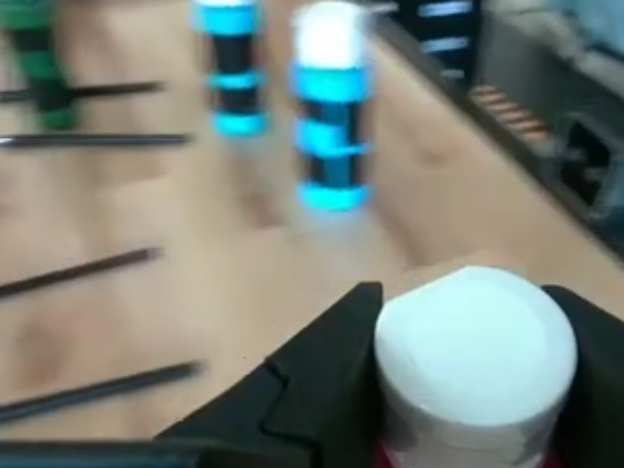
| the white cap at column 330, row 22 width estimate | 3.3 centimeters |
| the small white-capped paint bottle at column 472, row 334-the white cap at column 330, row 22 closer to camera | the small white-capped paint bottle |
| range the small white-capped paint bottle at column 472, row 334 to the white cap at column 330, row 22 | 21.2 centimeters |
